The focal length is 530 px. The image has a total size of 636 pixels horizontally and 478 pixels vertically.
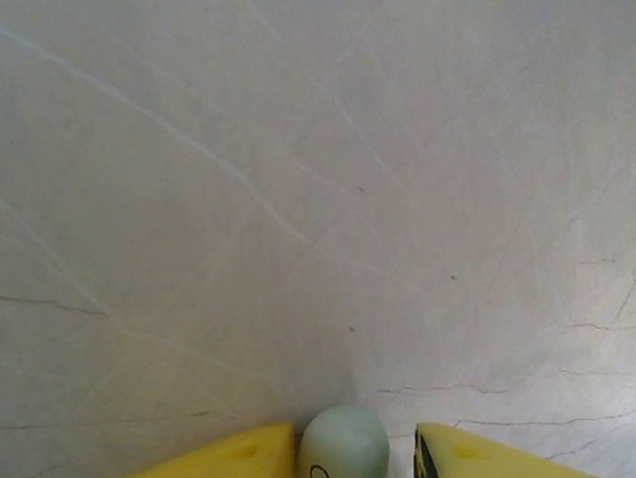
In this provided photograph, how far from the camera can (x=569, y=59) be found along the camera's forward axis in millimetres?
98

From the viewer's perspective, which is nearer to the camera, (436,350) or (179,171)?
(179,171)

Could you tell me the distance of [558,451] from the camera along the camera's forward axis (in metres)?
0.135

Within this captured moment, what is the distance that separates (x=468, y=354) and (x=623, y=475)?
9.4 centimetres

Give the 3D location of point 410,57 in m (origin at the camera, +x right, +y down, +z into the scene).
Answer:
(0.015, -0.028, 0.083)

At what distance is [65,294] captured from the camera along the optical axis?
0.230 feet

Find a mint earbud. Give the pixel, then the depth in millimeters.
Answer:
[343,469], 85 millimeters

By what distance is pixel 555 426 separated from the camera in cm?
13.1

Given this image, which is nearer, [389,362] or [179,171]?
[179,171]

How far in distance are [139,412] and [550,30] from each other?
95 mm

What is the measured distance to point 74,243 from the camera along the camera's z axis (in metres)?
0.069

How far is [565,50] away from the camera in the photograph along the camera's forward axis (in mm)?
97

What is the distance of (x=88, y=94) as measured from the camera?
6.5 cm

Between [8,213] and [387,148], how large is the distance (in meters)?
0.054

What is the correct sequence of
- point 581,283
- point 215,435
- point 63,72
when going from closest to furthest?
point 63,72, point 215,435, point 581,283

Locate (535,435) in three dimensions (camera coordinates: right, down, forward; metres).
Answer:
(0.055, 0.049, 0.128)

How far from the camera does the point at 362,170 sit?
85 millimetres

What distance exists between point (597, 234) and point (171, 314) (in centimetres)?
9.4
